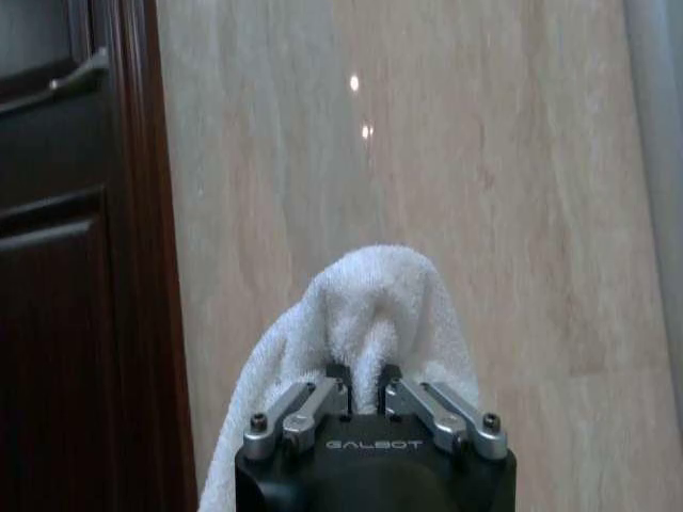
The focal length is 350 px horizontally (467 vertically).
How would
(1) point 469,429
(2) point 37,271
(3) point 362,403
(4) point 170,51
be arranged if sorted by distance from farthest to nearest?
(2) point 37,271
(4) point 170,51
(3) point 362,403
(1) point 469,429

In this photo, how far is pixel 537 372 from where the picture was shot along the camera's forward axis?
35.4cm

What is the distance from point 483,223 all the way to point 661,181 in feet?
0.60

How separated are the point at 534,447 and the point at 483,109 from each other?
10.56 inches

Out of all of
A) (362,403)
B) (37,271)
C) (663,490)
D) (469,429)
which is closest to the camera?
(469,429)

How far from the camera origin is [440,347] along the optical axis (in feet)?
0.72

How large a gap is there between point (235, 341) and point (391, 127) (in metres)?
0.26

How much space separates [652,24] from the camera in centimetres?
35.2

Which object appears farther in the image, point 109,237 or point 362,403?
point 109,237

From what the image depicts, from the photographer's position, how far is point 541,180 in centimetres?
36.3

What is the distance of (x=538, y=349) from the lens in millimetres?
355

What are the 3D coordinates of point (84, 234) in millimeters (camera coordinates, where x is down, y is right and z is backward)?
(-30, -389, -516)

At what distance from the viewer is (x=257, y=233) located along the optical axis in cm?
41.0

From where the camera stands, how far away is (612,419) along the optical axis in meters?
0.34

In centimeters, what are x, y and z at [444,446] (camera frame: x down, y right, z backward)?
(5.2, 3.7, -13.0)

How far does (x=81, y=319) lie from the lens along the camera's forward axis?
51.1 centimetres

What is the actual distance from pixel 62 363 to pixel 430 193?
0.56m

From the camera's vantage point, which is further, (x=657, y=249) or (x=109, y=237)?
(x=109, y=237)

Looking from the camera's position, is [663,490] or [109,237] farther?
[109,237]

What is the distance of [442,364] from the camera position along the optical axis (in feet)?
0.72

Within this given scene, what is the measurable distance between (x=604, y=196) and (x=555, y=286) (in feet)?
0.28

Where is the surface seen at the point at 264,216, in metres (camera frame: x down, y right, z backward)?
(-0.040, -0.095, -0.410)

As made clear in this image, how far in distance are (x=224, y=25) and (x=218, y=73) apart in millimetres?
45
